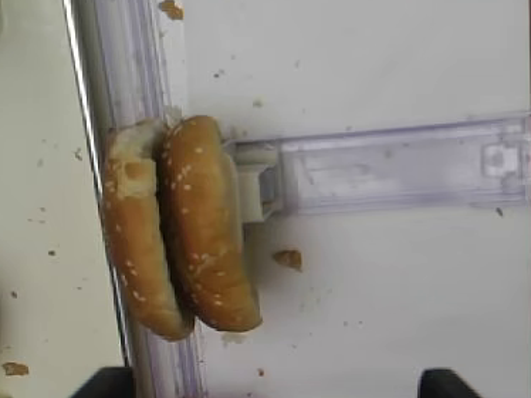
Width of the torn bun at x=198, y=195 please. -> 25 mm
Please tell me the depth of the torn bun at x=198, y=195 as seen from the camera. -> 232 mm
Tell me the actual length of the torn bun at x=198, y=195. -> 76 mm
